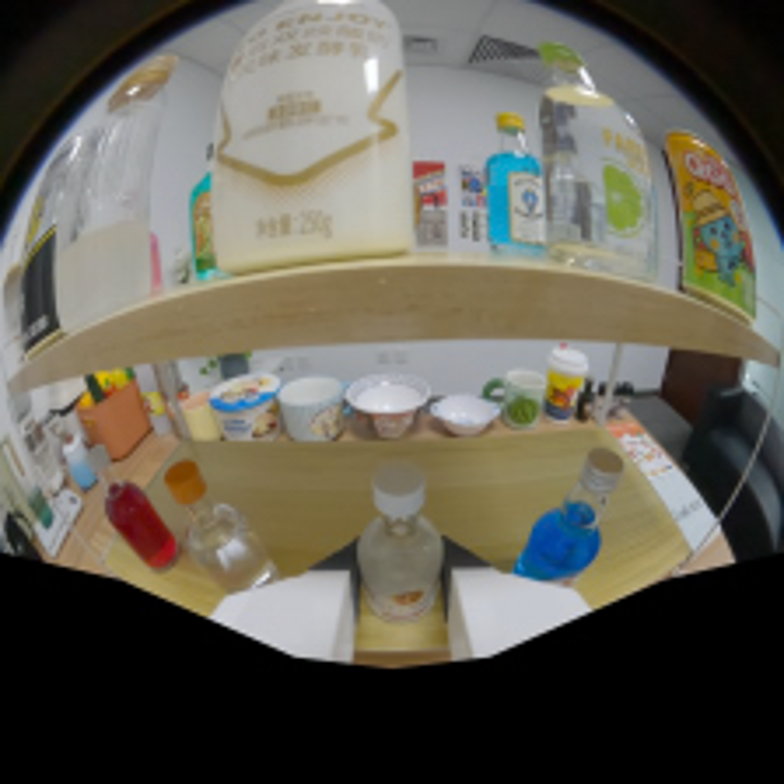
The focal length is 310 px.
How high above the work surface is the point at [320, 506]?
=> about 0.0 centimetres
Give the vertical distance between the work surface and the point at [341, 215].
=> about 17.9 centimetres
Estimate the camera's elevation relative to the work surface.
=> about 17.1 centimetres
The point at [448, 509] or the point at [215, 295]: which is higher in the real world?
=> the point at [215, 295]
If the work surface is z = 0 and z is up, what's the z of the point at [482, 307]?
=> about 16.3 centimetres
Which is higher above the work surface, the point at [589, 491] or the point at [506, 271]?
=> the point at [506, 271]
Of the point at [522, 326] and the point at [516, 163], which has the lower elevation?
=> the point at [522, 326]
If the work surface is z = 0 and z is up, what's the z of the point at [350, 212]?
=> about 17.9 centimetres
